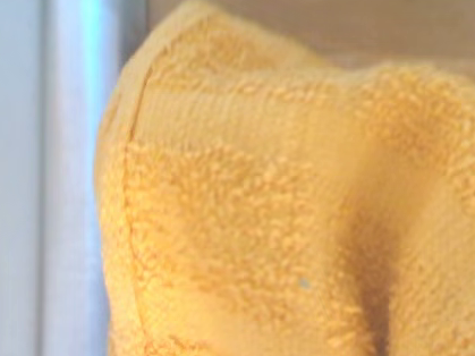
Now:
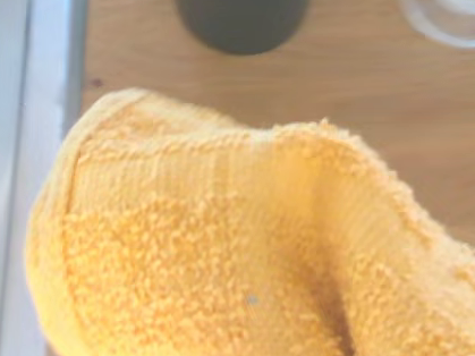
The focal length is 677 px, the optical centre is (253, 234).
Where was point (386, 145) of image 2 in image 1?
out of view
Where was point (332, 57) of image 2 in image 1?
out of view
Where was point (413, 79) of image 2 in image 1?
out of view
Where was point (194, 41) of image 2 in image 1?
out of view
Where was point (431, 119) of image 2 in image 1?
out of view
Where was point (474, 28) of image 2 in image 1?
out of view
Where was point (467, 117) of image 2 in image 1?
out of view
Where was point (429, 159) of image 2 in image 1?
out of view
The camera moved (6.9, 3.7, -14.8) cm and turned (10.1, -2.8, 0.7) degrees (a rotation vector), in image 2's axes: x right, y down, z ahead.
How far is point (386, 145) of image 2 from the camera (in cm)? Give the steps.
In image 1: out of view, so can't triangulate
Estimated depth ≈ 35.2 cm
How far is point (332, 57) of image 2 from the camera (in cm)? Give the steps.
In image 1: out of view, so can't triangulate
Estimated depth ≈ 36.2 cm
